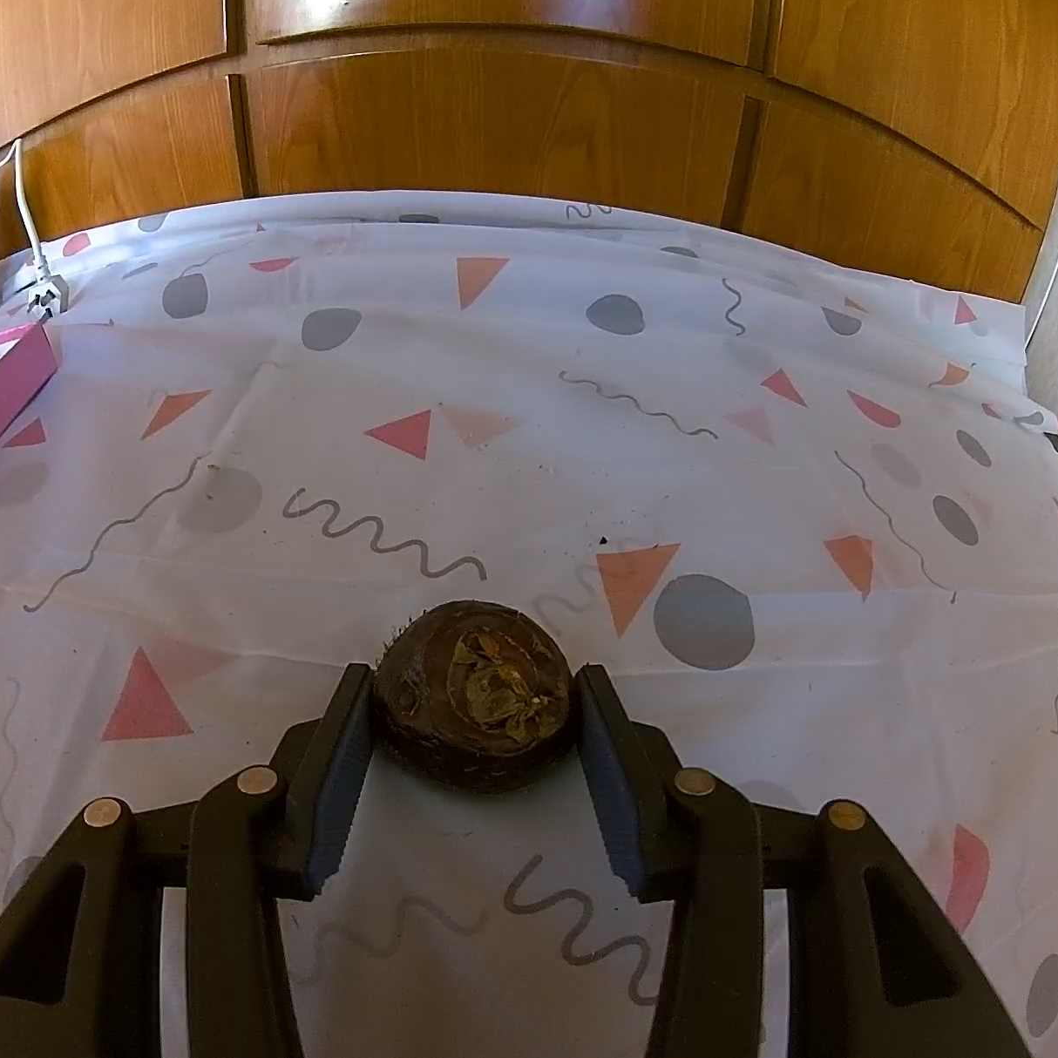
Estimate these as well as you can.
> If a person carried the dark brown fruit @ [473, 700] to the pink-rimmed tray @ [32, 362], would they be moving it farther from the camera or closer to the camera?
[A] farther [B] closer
A
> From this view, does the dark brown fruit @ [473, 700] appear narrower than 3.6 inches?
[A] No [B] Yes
B
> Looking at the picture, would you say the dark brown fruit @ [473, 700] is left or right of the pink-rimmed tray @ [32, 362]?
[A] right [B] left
A
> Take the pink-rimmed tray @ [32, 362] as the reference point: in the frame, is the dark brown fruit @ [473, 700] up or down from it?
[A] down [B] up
A
